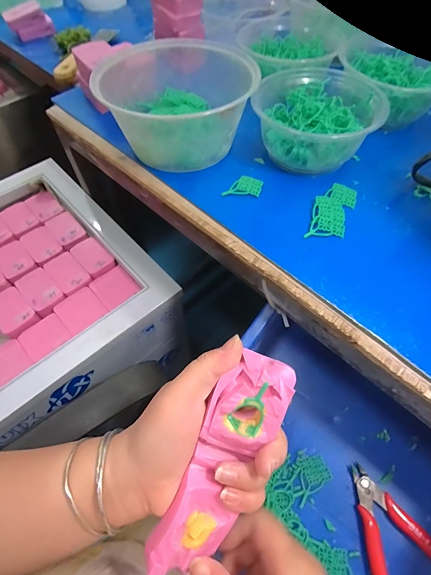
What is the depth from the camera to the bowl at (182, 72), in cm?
36.2
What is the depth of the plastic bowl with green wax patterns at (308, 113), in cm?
35.5
